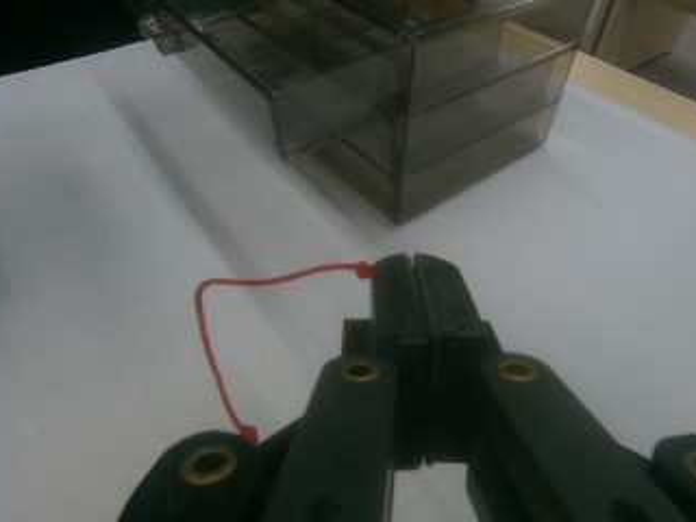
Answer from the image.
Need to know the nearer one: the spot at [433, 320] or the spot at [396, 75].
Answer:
spot at [433, 320]
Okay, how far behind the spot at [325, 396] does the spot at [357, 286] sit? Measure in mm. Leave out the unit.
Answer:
175
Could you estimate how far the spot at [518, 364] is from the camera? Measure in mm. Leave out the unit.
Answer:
73
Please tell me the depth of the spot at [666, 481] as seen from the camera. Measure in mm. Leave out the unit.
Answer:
54
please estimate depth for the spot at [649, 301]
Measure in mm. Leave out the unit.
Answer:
232
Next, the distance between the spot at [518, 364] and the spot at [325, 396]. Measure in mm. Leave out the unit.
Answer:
30
